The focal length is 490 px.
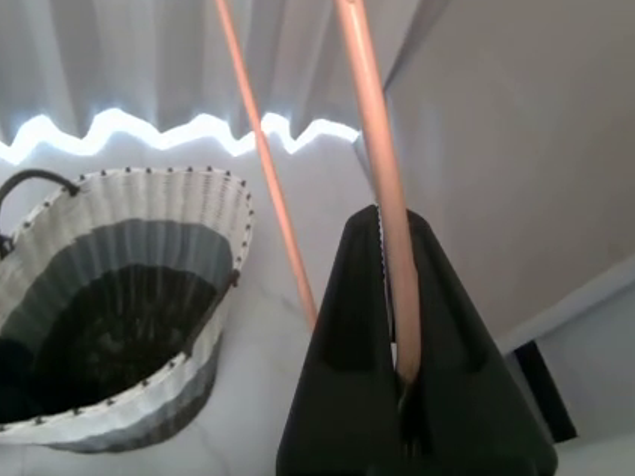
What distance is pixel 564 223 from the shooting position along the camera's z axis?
97.7cm

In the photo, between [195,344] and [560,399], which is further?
[560,399]

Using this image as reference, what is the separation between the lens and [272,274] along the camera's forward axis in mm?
1292

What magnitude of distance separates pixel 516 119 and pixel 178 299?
2.814 feet

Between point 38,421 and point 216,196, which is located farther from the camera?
point 216,196

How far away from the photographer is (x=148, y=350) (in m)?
1.116

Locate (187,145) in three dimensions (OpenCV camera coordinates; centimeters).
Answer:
(-37.4, -27.1, 143.6)

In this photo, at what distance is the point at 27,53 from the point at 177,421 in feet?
2.885

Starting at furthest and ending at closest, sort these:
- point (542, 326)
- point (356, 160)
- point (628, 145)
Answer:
1. point (356, 160)
2. point (542, 326)
3. point (628, 145)

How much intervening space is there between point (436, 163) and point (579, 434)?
76.3 centimetres

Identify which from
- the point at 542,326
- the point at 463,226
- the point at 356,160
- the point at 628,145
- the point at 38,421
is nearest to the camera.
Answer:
the point at 38,421

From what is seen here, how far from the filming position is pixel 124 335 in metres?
1.106

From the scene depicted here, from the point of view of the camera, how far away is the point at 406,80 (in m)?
1.397

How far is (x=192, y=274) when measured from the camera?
1.080 m

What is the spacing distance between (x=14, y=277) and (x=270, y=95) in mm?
888

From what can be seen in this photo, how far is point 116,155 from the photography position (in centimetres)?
135.5

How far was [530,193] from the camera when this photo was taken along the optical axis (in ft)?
3.439

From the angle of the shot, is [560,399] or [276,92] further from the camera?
[276,92]

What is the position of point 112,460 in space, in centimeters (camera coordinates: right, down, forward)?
(-40.9, 44.5, 99.5)

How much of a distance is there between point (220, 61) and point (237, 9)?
6.38 inches

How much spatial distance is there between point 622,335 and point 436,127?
67.3 centimetres

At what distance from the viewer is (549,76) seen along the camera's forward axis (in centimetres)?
98.4

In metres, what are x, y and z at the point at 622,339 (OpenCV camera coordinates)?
(0.662, 0.221, 1.020)
